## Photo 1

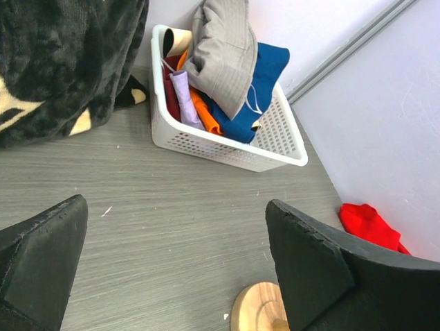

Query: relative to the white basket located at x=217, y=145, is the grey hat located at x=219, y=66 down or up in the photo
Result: Up
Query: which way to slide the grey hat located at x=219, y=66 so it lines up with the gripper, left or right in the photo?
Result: Left
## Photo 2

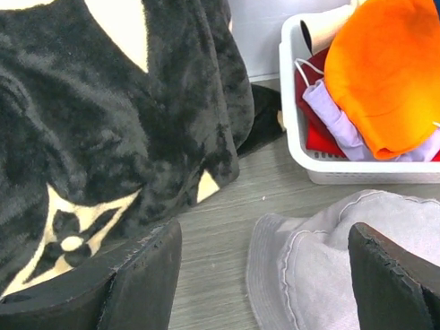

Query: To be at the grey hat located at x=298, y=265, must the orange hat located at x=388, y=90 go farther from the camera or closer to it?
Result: Closer
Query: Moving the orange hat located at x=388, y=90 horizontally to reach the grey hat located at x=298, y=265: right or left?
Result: Left
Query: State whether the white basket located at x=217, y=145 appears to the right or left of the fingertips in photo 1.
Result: Right
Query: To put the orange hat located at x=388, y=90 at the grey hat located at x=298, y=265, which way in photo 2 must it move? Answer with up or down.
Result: Down
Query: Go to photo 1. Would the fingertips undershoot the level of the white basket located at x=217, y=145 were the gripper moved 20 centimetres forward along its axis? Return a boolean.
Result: True
